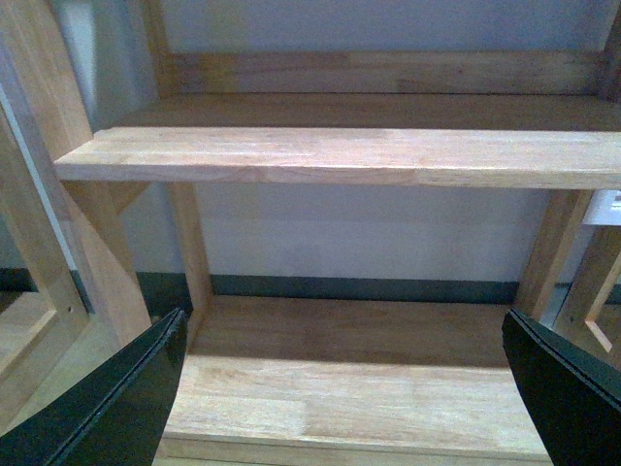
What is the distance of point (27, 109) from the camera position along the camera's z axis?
0.311m

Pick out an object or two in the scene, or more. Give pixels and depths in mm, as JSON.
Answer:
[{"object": "low wooden shelf board", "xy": [348, 404], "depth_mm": 584}]

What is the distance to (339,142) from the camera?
37.3 cm

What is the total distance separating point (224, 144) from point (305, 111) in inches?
5.52

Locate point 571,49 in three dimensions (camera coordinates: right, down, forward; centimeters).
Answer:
(36.4, -26.2, 53.5)

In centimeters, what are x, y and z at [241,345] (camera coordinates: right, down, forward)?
(-12.4, 19.1, 68.7)

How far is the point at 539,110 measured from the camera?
46.6cm

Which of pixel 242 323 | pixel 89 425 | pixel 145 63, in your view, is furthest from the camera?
pixel 242 323

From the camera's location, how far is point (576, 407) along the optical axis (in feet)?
0.245

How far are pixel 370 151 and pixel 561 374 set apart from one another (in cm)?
29.0

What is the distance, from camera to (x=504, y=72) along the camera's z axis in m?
0.528

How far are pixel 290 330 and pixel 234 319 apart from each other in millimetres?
113

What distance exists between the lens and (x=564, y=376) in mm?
78

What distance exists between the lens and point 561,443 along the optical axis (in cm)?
7.9

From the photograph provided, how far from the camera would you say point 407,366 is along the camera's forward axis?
0.644 meters

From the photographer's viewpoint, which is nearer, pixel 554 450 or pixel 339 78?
pixel 554 450

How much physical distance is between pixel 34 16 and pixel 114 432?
36.6 centimetres

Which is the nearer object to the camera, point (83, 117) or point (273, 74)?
point (83, 117)
